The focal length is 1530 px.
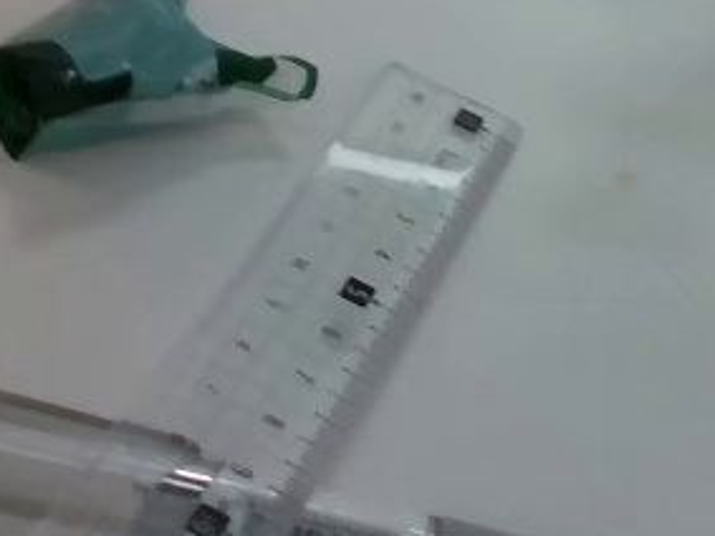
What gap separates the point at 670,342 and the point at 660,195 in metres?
0.032

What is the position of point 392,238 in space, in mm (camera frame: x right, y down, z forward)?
(6, -5, 270)

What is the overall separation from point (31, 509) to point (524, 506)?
7.6 centimetres

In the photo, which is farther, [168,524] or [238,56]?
[238,56]

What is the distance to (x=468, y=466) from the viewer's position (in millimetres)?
250

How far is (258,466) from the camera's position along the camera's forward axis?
23.9 centimetres

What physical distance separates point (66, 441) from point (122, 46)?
67mm

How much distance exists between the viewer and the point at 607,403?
0.263 meters

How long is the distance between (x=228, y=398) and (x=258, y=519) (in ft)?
0.067

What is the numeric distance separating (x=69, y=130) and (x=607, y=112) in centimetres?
10.6

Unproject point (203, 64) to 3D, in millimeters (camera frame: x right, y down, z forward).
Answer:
(-26, -35, 262)

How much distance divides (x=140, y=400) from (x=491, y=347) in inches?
2.39

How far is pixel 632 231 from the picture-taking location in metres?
0.284

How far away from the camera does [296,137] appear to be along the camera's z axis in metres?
0.279

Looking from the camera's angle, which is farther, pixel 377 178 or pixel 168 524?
pixel 377 178

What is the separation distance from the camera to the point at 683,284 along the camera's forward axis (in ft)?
0.919

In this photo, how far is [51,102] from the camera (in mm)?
250

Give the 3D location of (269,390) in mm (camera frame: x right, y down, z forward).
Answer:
(-14, 19, 246)

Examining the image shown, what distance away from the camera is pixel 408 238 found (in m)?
0.270

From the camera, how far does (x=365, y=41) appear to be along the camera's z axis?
0.295 metres
